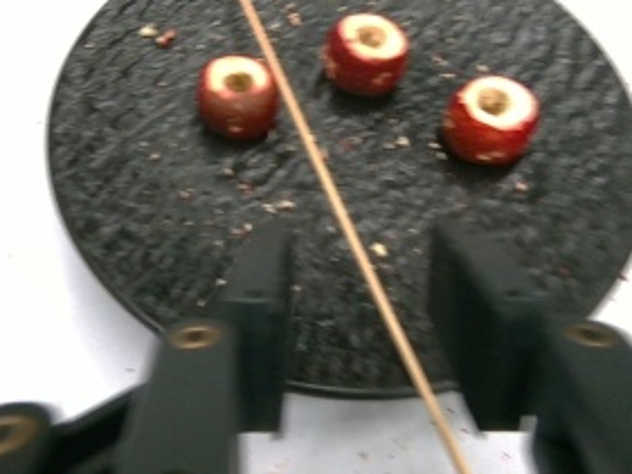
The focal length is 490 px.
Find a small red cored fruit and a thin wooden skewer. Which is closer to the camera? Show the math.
Small red cored fruit: pixel (235, 81), depth ≈ 17.3 cm
Thin wooden skewer: pixel (417, 376), depth ≈ 12.9 cm
Depths: 12.9 < 17.3
Closer: thin wooden skewer
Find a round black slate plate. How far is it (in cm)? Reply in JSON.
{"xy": [165, 192], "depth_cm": 16.1}
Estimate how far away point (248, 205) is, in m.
0.17
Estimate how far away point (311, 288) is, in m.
0.15
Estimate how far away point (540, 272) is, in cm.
15.1
